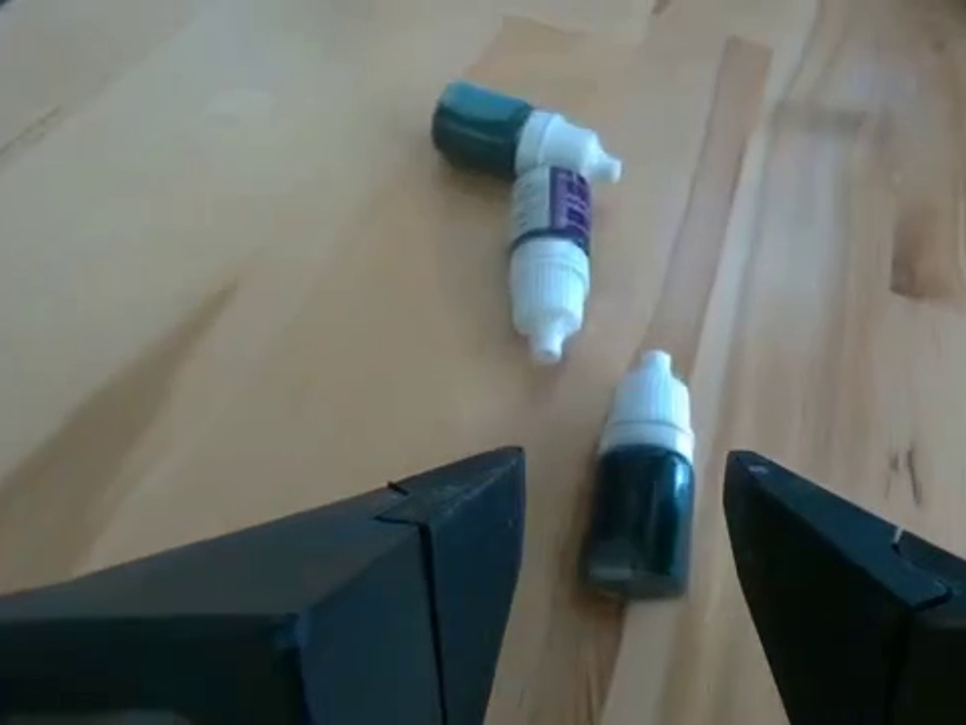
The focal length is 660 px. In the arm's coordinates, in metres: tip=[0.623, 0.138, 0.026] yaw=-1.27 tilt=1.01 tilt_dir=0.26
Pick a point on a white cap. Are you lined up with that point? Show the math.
White cap: pixel (649, 413)
Spot straight below the gripper: (631, 485)
Error right in the image ≈ 0.004 m
Error up in the image ≈ 0.013 m
Image right, in the arm's axes = (cos(yaw), sin(yaw)) = (cos(-1.27), sin(-1.27)) = (0.296, -0.955)
Image up, in the arm's axes = (-sin(yaw), cos(yaw)) = (0.955, 0.296)
Move = error right × image right + error up × image up = 0.004 × (0.296, -0.955) + 0.013 × (0.955, 0.296) = (0.014, 0.000) m
Goal = tip + move = (0.623, 0.138) + (0.014, 0.000) = (0.637, 0.138) m
Distance to move = √(0.014² + 0.000²) = 0.014 m
Lined up (within 0.02 m)? 0.014 < 0.02, so yes
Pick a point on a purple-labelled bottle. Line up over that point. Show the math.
Purple-labelled bottle: pixel (558, 230)
Spot straight below the gripper: (631, 485)
Error right in the image ≈ -0.014 m
Error up in the image ≈ 0.056 m
Image right, in the arm's axes = (cos(yaw), sin(yaw)) = (cos(-1.27), sin(-1.27)) = (0.296, -0.955)
Image up, in the arm's axes = (-sin(yaw), cos(yaw)) = (0.955, 0.296)
Move = error right × image right + error up × image up = -0.014 × (0.296, -0.955) + 0.056 × (0.955, 0.296) = (0.049, 0.030) m
Goal = tip + move = (0.623, 0.138) + (0.049, 0.030) = (0.672, 0.168) m
Distance to move = √(0.049² + 0.030²) = 0.057 m
Lined up before moving (within 0.02 m)? 0.057 ≥ 0.02, so no
